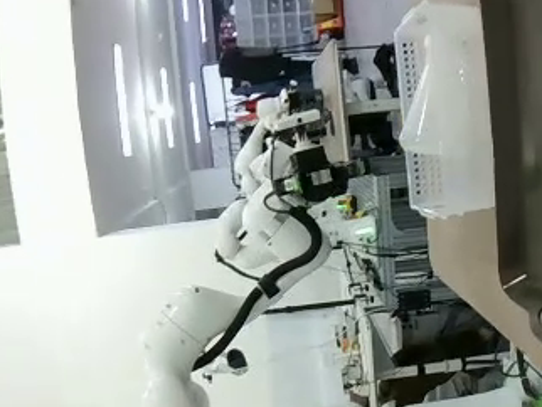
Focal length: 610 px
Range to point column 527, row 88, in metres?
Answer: around 0.621 metres
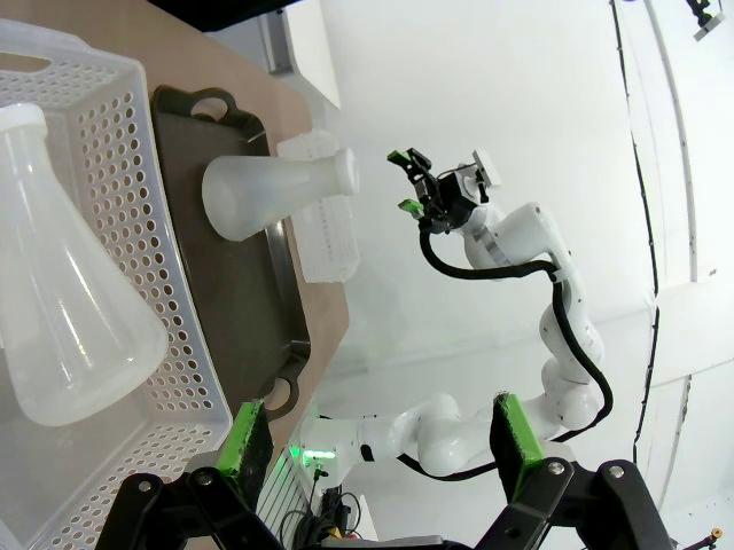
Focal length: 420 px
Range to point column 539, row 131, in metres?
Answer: around 1.492 metres
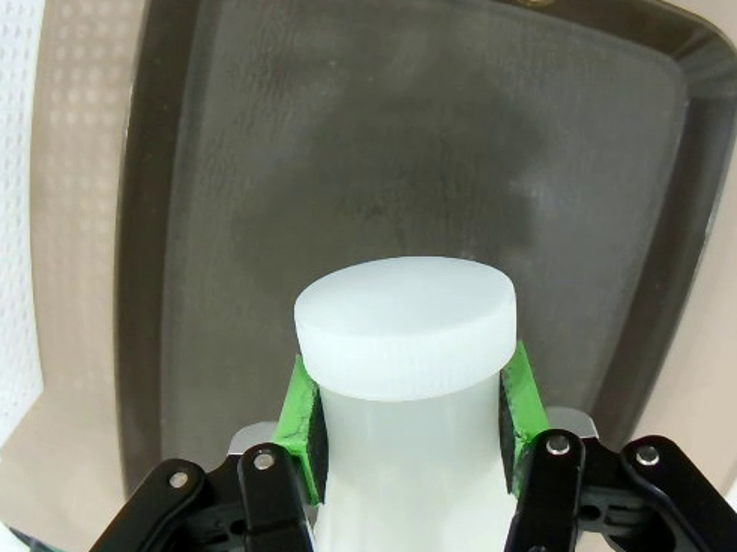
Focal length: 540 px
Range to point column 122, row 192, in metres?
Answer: around 0.241 metres
